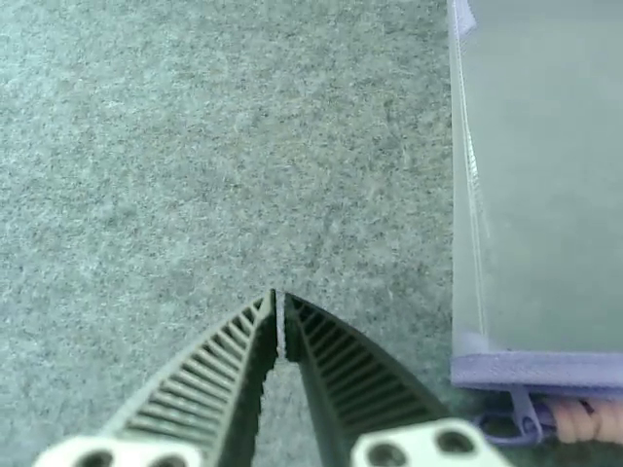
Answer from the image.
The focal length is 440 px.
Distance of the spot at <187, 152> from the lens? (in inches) 9.3 inches
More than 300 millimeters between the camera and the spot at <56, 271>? no
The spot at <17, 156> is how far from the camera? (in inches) 10.0 inches
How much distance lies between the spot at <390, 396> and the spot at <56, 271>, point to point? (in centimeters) 19.2 centimeters
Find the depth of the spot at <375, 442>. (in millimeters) 73 millimeters
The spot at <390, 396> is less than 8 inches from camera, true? yes
